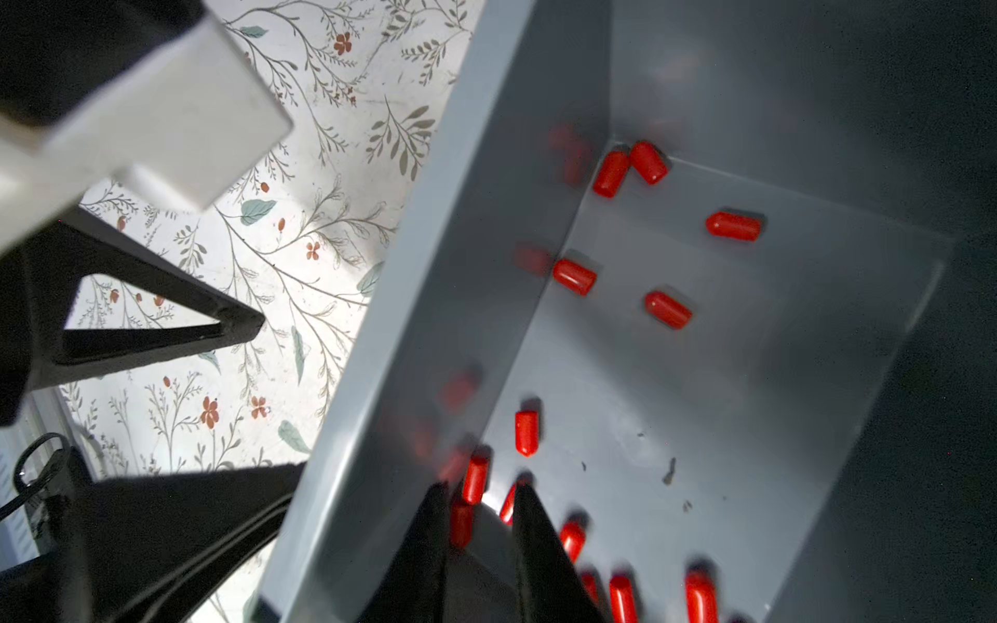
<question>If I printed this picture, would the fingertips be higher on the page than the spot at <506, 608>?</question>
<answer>yes</answer>
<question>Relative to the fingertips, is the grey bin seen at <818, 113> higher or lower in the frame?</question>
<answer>higher</answer>
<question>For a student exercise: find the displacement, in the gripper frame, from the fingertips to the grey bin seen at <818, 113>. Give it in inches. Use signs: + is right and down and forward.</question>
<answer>[4.1, -3.5, 2.4]</answer>
